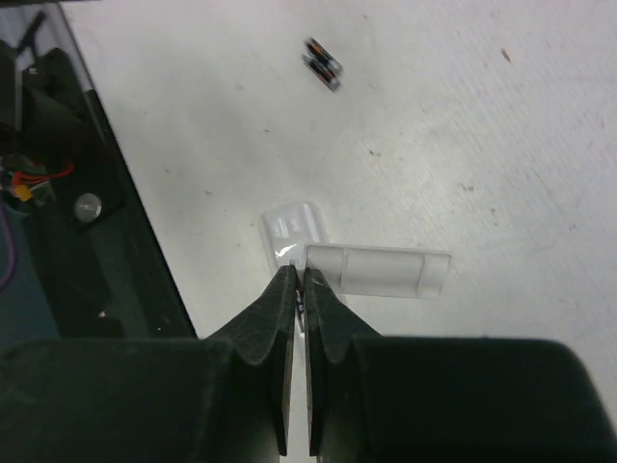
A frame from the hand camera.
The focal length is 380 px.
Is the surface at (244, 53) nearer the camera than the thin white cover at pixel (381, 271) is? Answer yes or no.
No.

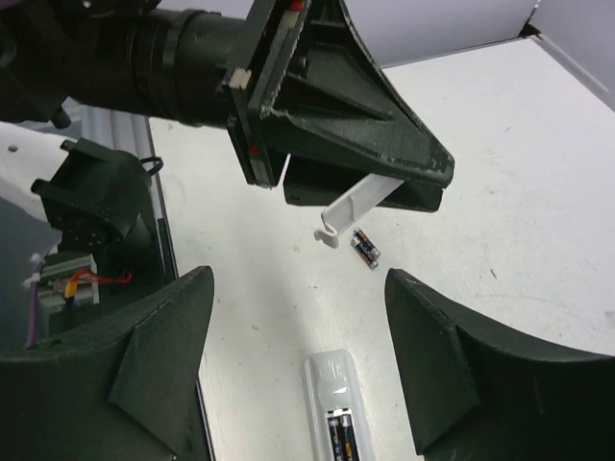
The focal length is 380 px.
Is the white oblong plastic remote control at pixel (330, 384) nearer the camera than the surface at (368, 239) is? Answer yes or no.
Yes.

